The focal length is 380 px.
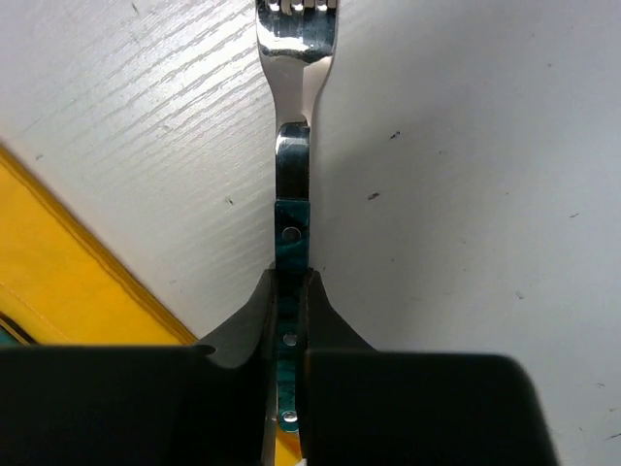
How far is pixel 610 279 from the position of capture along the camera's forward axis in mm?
147

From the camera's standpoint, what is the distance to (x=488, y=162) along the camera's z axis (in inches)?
5.08

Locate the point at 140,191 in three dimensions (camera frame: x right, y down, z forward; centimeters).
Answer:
(-6.1, -1.7, 13.5)

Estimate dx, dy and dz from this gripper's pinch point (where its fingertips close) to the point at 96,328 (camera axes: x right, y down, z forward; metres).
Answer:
(-0.084, 0.021, 0.010)

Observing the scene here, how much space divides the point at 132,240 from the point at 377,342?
4.22 inches

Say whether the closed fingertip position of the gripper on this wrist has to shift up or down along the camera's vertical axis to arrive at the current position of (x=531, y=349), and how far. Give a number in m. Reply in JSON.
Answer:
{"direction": "down", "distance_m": 0.031}

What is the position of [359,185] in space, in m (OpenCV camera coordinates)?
(0.017, -0.018, 0.133)

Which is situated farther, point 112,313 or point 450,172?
point 112,313

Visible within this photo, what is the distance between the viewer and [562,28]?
11.3cm

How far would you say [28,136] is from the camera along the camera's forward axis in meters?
0.128

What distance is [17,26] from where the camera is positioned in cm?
11.5

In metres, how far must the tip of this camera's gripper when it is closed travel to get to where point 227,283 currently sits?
0.027

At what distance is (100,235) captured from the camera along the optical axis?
0.143 meters

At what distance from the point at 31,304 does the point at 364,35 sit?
164mm

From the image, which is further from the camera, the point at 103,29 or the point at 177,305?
the point at 177,305

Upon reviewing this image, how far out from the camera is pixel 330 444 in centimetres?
2.9

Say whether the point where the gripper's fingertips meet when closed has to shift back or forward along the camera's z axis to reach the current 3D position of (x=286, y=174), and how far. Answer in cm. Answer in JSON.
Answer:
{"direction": "back", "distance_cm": 2.3}

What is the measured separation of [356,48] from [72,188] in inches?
4.32

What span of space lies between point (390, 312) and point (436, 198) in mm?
50

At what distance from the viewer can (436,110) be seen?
12.3cm

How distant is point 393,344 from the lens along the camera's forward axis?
0.531 feet

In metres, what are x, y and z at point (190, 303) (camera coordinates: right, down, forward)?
(-0.049, 0.026, 0.155)

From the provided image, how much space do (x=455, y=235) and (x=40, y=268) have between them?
161 mm

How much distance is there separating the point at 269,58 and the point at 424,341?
124 millimetres

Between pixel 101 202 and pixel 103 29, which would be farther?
pixel 101 202
